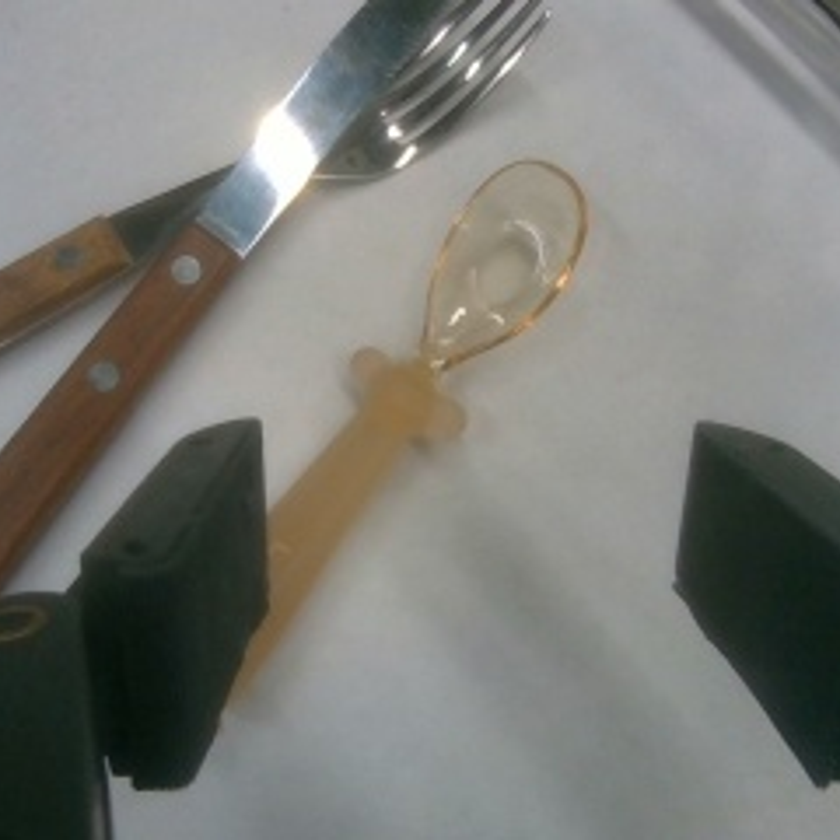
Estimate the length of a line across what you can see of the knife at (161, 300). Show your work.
True size: about 1.3 cm
Edges: (139, 282), (191, 324)
Size in the image = sqrt((191 - 139)^2 + (324 - 282)^2) = 67 px
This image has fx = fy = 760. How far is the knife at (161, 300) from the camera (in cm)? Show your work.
Depth = focal length * true size / size in the image = 760 * 1.3 / 67 = 14.7 cm
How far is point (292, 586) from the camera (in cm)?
14.2
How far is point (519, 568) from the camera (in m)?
0.157
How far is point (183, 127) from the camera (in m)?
0.177
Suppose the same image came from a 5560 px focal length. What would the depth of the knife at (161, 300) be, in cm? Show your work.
Depth = focal length * true size / size in the image = 5560 * 1.3 / 67 = 107.9 cm
